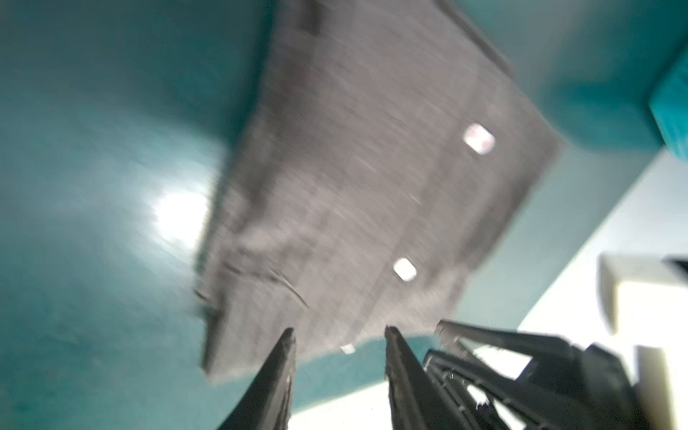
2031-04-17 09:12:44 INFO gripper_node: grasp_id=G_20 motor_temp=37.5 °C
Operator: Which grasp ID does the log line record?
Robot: G_20
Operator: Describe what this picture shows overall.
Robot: A blurry close view looks down on a piece of grey cloth with a few pale spots, lying on a shiny teal surface. Dark gripper fingers reach in from the bottom, and part of a bright teal object shows at the upper right edge. A whitish area lies beyond the teal surface toward the lower right.
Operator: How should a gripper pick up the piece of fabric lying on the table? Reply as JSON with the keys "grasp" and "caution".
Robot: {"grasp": "pinch a raised fold or an edge between the fingers and lift slowly", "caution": "avoid pressing hard into the tabletop, and expect the cloth to sag or unfold"}
Operator: Measure how far the shirt @ column 372, row 186 and the surface at column 214, row 405 are from each other. Use metres.
Robot: 0.234 m
Operator: Estimate the camera's range to the surface at column 510, row 181. Use metres.
Robot: 0.215 m
Operator: How far into the scene is the surface at column 471, row 186, counting from the camera? Use metres.
Robot: 0.184 m
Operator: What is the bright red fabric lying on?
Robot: The fabric is grey rather than red, and it lies on a teal surface.
